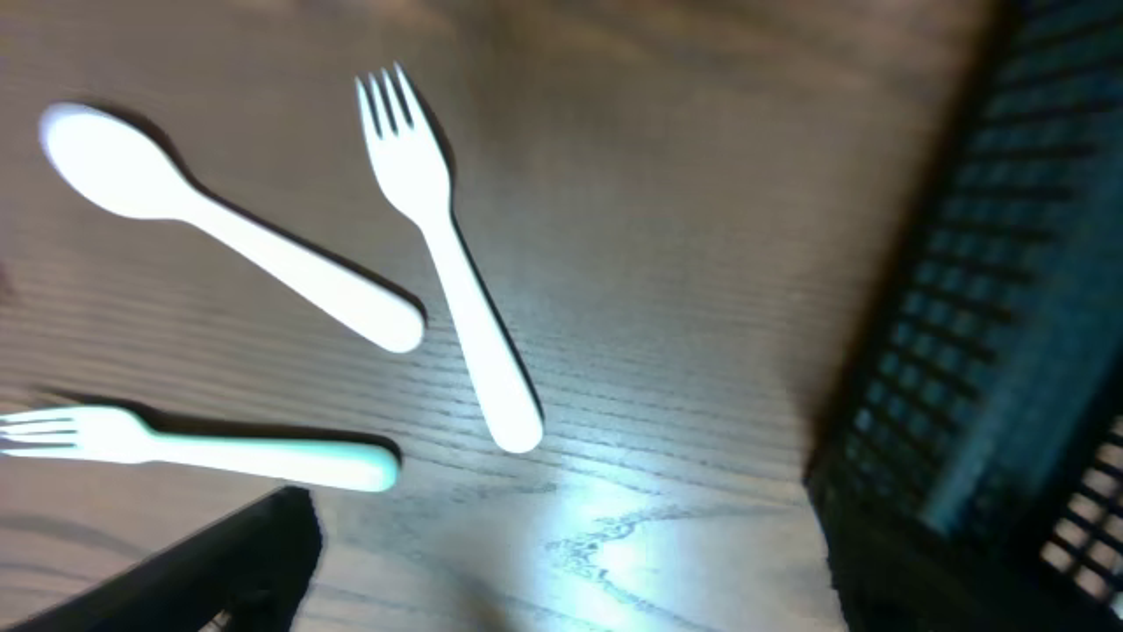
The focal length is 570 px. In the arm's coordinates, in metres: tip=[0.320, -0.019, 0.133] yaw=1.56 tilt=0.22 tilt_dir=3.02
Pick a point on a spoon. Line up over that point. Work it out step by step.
Spoon: pixel (111, 160)
Where the gripper would land: (554, 316)
Gap right in the picture ≈ -0.171 m
Gap up in the picture ≈ 0.061 m
Picture right, in the arm's axes = (cos(yaw), sin(yaw)) = (cos(1.56), sin(1.56)) = (0.011, 1.000)
Picture up, in the arm's axes = (-sin(yaw), cos(yaw)) = (-1.000, 0.011)
Move = gap right × picture right + gap up × picture up = -0.171 × (0.011, 1.000) + 0.061 × (-1.000, 0.011) = (-0.063, -0.170) m
Goal = tip + move = (0.320, -0.019) + (-0.063, -0.170) = (0.257, -0.189) m
Length of the move = √((-0.063)² + (-0.170)²) = 0.181 m
Lined up before the move (within 0.02 m)? 0.181 ≥ 0.02, so no
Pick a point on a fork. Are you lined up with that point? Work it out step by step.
Fork: pixel (407, 158)
Where the gripper would land: (554, 316)
Gap right in the picture ≈ -0.057 m
Gap up in the picture ≈ 0.062 m
Picture right, in the arm's axes = (cos(yaw), sin(yaw)) = (cos(1.56), sin(1.56)) = (0.011, 1.000)
Picture up, in the arm's axes = (-sin(yaw), cos(yaw)) = (-1.000, 0.011)
Move = gap right × picture right + gap up × picture up = -0.057 × (0.011, 1.000) + 0.062 × (-1.000, 0.011) = (-0.063, -0.056) m
Goal = tip + move = (0.320, -0.019) + (-0.063, -0.056) = (0.257, -0.075) m
Length of the move = √((-0.063)² + (-0.056)²) = 0.084 m
Lined up (within 0.02 m)? 0.084 ≥ 0.02, so no
